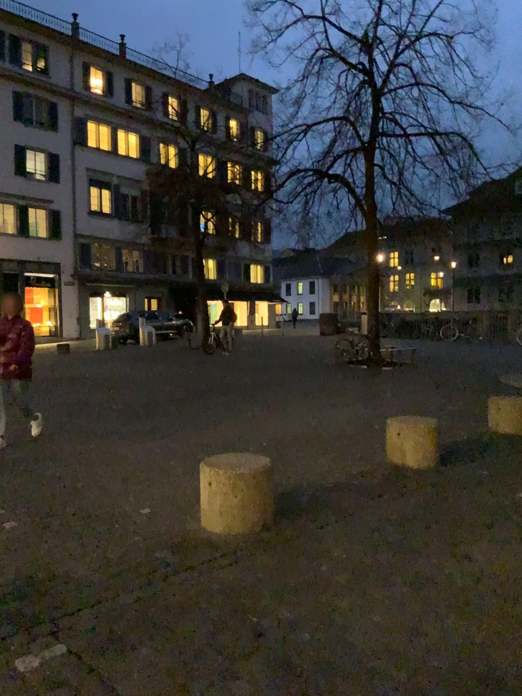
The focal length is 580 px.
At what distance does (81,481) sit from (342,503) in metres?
2.09

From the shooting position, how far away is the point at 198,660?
229cm

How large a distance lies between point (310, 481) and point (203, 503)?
1326 millimetres

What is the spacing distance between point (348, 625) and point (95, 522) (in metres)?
1.91

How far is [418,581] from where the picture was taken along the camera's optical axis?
300 centimetres

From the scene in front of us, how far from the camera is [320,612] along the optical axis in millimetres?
2686

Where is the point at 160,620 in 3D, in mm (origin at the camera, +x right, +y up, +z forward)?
(-447, -1256, 2594)

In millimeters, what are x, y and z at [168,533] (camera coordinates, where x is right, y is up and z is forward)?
(-572, -1207, 3619)

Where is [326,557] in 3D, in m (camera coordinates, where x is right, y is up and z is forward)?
(0.38, -1.24, 3.29)

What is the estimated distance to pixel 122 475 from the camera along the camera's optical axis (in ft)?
15.8

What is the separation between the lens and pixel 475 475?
4914mm

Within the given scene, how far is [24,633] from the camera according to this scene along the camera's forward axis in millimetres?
2469

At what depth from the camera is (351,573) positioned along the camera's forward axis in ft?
10.1

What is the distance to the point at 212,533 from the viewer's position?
3.62m

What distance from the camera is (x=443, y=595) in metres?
2.86
